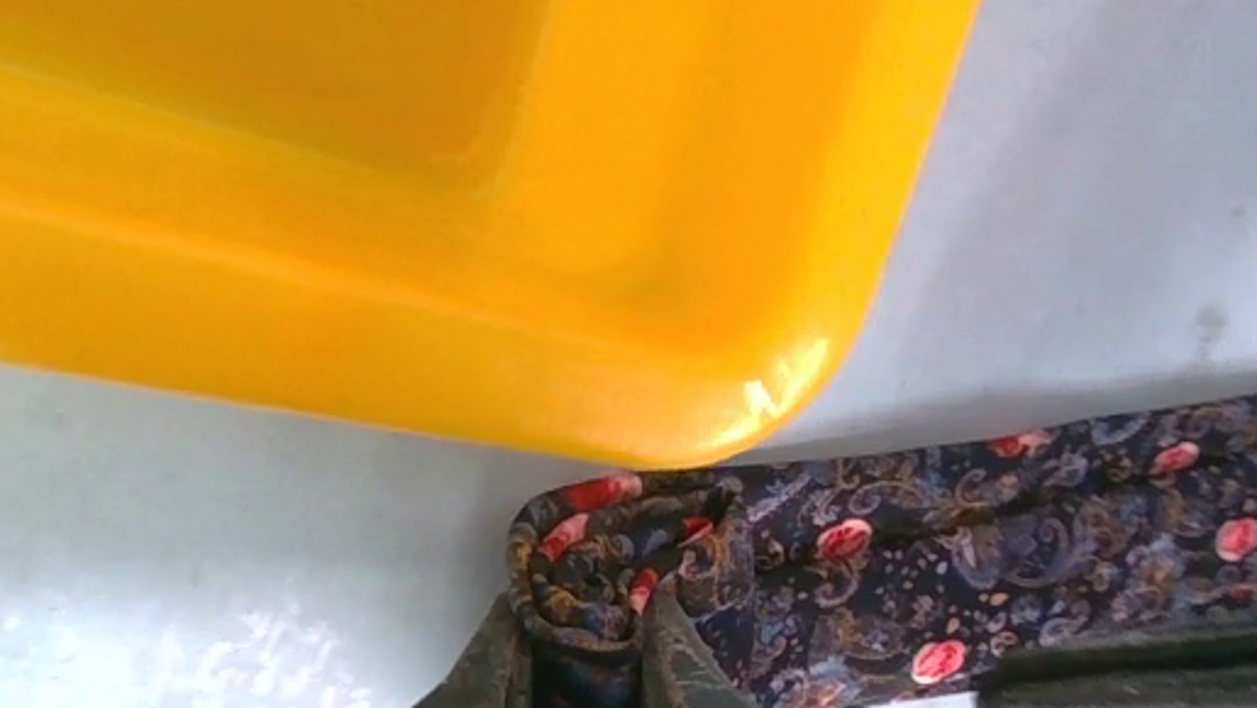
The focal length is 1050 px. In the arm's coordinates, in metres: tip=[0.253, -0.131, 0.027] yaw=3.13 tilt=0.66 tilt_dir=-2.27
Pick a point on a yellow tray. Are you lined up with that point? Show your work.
Yellow tray: pixel (413, 167)
Where the gripper would land if lowered vertically: (534, 555)
Error right in the image ≈ -0.017 m
Error up in the image ≈ 0.060 m
Image right, in the arm's axes = (cos(yaw), sin(yaw)) = (cos(3.13), sin(3.13)) = (-1.000, 0.012)
Image up, in the arm's axes = (-sin(yaw), cos(yaw)) = (-0.012, -1.000)
Move = error right · image right + error up · image up = -0.017 · (-1.000, 0.012) + 0.060 · (-0.012, -1.000) = (0.016, -0.060) m
Goal = tip + move = (0.253, -0.131) + (0.016, -0.060) = (0.269, -0.191) m
Length of the move = √(0.016² + (-0.060)²) = 0.062 m
Lined up (within 0.02 m)? 0.062 ≥ 0.02, so no
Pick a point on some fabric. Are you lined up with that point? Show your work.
Fabric: pixel (875, 570)
Where the gripper would land if lowered vertically: (534, 555)
Error right in the image ≈ 0.062 m
Error up in the image ≈ -0.013 m
Image right, in the arm's axes = (cos(yaw), sin(yaw)) = (cos(3.13), sin(3.13)) = (-1.000, 0.012)
Image up, in the arm's axes = (-sin(yaw), cos(yaw)) = (-0.012, -1.000)
Move = error right · image right + error up · image up = 0.062 · (-1.000, 0.012) + (-0.013) · (-0.012, -1.000) = (-0.062, 0.014) m
Goal = tip + move = (0.253, -0.131) + (-0.062, 0.014) = (0.191, -0.117) m
Length of the move = √((-0.062)² + 0.014²) = 0.064 m
Lined up (within 0.02 m)? 0.064 ≥ 0.02, so no
